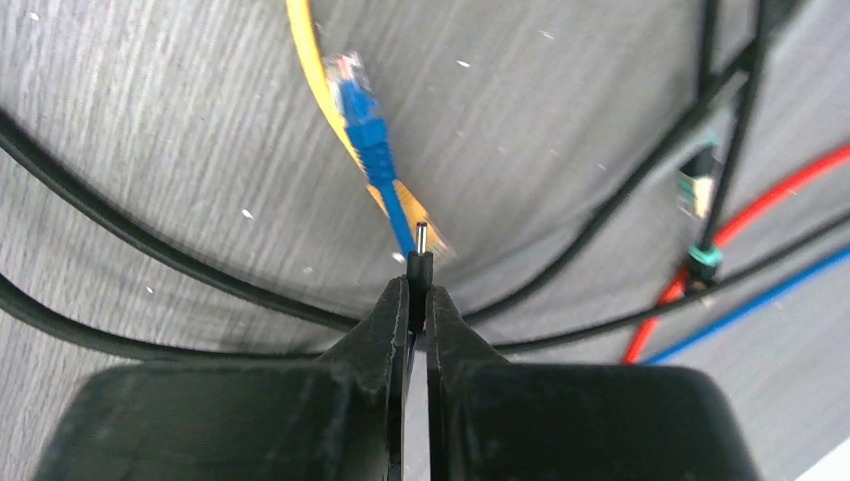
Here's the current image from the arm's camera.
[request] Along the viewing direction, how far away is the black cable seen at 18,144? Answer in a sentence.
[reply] The black cable seen at 18,144 is at a depth of 0.129 m.
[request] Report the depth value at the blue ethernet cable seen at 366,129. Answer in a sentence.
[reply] The blue ethernet cable seen at 366,129 lies at roughly 0.138 m from the camera.
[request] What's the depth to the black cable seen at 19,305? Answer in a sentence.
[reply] The camera sees the black cable seen at 19,305 at a depth of 0.126 m.
